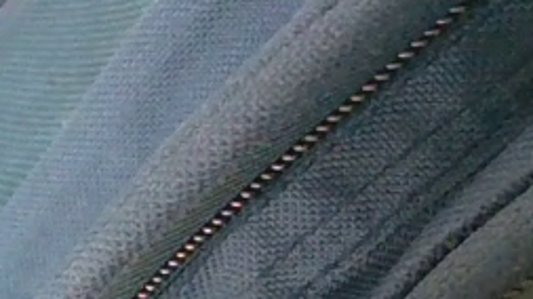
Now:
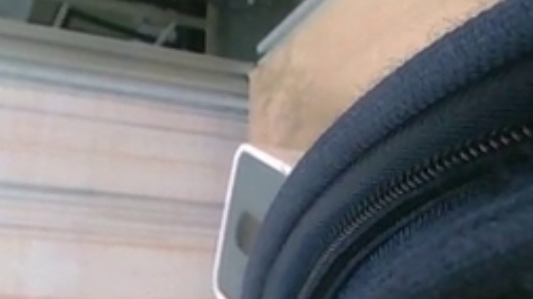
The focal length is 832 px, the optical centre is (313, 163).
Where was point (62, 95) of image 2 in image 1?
out of view
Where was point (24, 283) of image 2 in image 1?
out of view
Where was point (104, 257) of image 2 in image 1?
out of view
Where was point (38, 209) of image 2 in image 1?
out of view
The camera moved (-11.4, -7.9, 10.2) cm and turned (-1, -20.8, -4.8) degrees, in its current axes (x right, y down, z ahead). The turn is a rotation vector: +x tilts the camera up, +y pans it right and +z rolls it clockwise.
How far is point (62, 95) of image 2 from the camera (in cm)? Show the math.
Same point in image 1: out of view, so can't triangulate
Depth by eye ~ 77.7 cm
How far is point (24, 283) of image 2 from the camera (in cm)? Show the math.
Same point in image 1: out of view, so can't triangulate
Depth by eye ~ 72.6 cm
